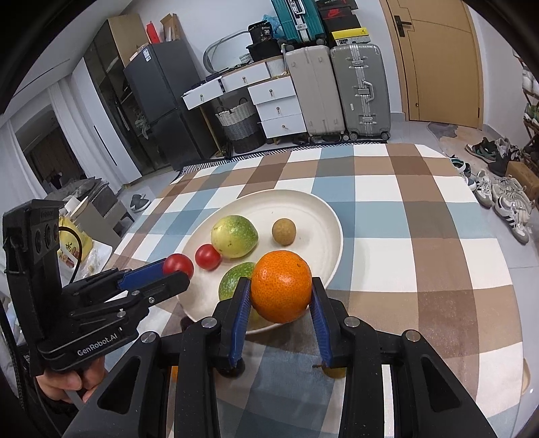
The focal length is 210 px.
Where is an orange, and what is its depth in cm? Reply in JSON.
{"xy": [281, 280], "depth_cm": 10.0}
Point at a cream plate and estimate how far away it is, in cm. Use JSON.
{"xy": [319, 238], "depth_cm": 22.7}
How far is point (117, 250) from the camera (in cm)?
38.0
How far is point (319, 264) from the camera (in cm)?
20.5
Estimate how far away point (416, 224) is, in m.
0.203
